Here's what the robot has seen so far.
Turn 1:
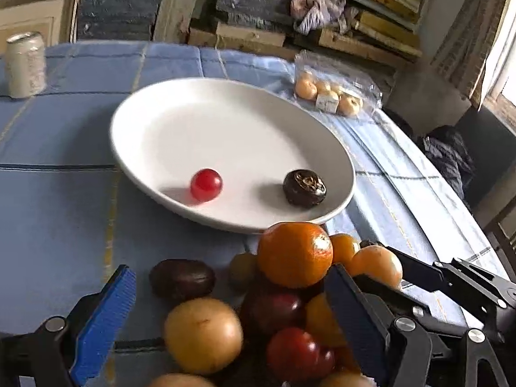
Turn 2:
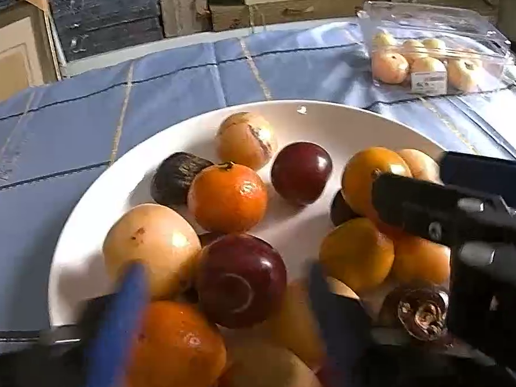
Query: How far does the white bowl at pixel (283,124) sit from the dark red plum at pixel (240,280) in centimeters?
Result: 16.4
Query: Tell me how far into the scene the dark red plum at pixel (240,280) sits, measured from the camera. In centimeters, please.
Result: 13.5
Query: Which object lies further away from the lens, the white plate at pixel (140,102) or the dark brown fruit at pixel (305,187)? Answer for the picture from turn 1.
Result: white plate
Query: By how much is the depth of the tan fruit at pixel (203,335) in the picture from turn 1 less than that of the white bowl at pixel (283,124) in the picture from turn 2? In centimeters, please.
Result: 14.2
